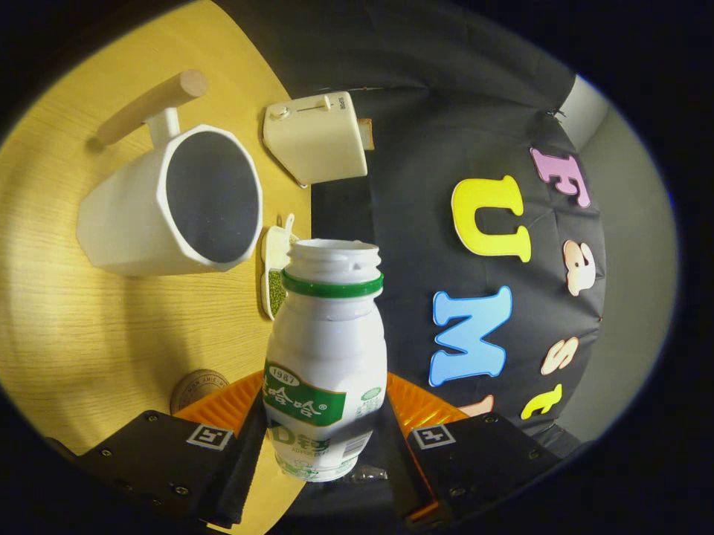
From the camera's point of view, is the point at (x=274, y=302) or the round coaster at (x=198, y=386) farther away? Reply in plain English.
Of the pair the round coaster at (x=198, y=386) and the point at (x=274, y=302), the one farther out is the point at (x=274, y=302).

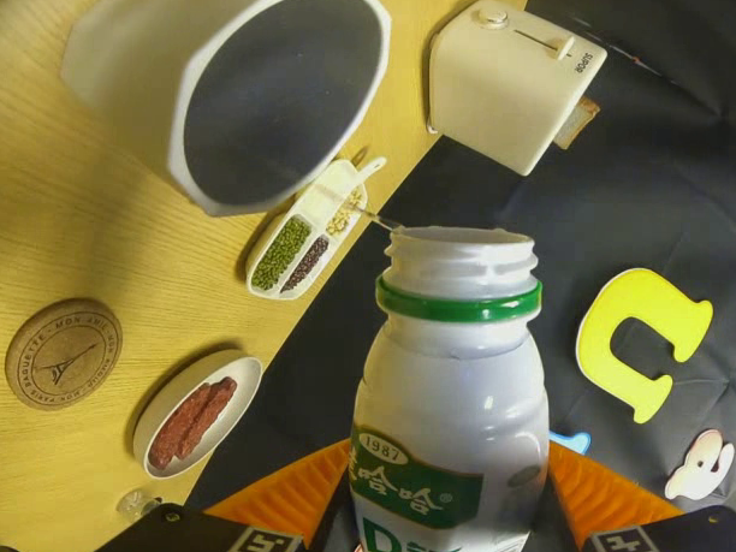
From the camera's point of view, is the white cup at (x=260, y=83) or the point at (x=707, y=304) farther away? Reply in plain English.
Of the pair the point at (x=707, y=304) and the white cup at (x=260, y=83), the one farther out is the point at (x=707, y=304).

